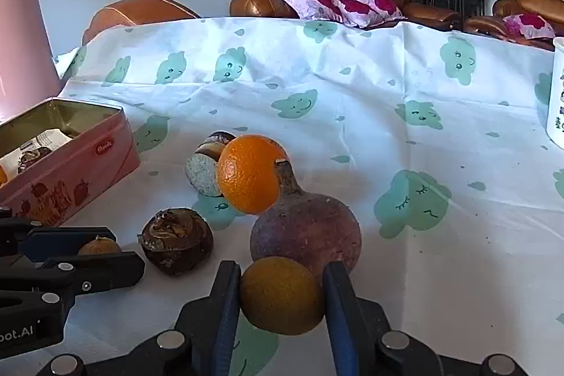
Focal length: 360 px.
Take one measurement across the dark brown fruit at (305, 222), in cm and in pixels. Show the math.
Real size ≈ 4.3 cm
Edge pixels: (268, 209), (361, 241)
Size in pixels = sqrt((361 - 268)^2 + (241 - 209)^2) = 98 px
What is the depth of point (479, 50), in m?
0.351
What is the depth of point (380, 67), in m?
0.384
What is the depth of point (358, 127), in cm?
29.4
